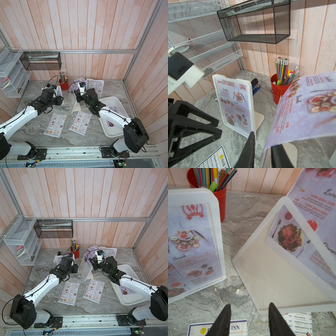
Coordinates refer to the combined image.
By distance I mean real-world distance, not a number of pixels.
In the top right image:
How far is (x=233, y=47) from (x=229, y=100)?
1.424 feet

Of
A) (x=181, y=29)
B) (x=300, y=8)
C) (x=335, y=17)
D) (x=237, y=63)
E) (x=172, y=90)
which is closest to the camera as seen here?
(x=172, y=90)

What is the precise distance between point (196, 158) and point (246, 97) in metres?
0.30

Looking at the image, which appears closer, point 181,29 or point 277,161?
point 277,161

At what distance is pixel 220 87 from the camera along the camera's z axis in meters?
0.35

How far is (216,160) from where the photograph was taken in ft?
1.14

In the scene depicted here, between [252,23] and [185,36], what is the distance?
14.45 inches

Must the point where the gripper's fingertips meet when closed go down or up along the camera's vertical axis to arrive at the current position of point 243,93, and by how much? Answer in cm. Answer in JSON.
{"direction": "up", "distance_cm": 2.3}

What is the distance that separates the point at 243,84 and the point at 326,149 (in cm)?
32.0

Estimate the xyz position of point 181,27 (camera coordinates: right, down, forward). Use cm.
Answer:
(-35.6, -27.0, 52.8)

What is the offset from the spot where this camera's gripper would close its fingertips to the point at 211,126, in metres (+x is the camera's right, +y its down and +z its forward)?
(-0.083, 0.020, 0.081)

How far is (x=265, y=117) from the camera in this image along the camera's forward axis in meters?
0.41

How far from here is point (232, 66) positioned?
78.7 cm

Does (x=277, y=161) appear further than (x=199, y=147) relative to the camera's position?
No

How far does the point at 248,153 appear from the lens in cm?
6.8

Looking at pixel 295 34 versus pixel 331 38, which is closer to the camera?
pixel 331 38

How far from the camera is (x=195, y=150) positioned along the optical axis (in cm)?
16.2

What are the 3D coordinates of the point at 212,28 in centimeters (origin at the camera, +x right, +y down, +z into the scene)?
(-24.2, -32.7, 62.6)

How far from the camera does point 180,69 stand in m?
0.15

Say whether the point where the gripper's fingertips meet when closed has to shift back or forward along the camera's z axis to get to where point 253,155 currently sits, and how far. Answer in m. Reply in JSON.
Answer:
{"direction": "back", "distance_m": 0.024}

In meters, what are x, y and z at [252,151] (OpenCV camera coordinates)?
(0.001, 0.046, 0.070)

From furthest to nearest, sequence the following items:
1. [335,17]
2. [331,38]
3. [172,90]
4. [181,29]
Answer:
[181,29] → [331,38] → [335,17] → [172,90]

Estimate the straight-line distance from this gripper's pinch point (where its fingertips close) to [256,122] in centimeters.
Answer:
32.7

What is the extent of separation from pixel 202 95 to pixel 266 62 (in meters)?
0.50

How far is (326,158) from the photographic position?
0.25 meters

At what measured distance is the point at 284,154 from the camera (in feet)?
0.20

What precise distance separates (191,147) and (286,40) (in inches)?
19.41
